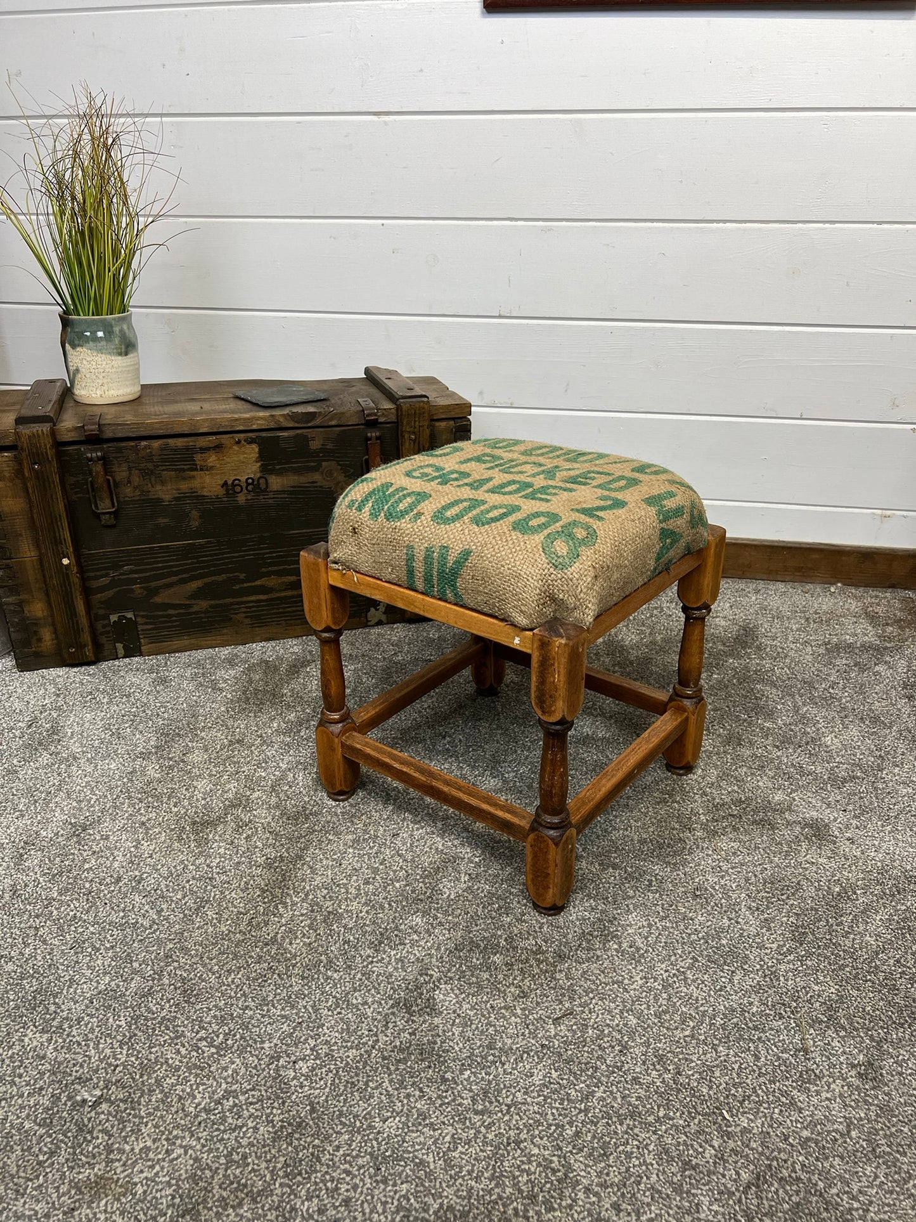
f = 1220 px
<question>Which is farther from the spot the photo was taken from, the ceramic plant pot or the burlap fabric upholstery? Answer in a sentence.</question>
<answer>Ranking the ceramic plant pot and the burlap fabric upholstery by depth, the farther comes out as the ceramic plant pot.</answer>
<question>Report the longest visible dimension of the metal latch on trunk at 99,474. Answer in a sentence.</question>
<answer>Taking its longest dimension, the metal latch on trunk at 99,474 measures about 0.5 feet.</answer>
<question>Does the ceramic plant pot measure less than 0.27 feet from side to side? (Y/N)</question>
<answer>N</answer>
<question>What's the biggest dimension of the burlap fabric upholstery? Answer in a sentence.</question>
<answer>The true length of the burlap fabric upholstery, not its pixel size, is 1.4 feet.</answer>
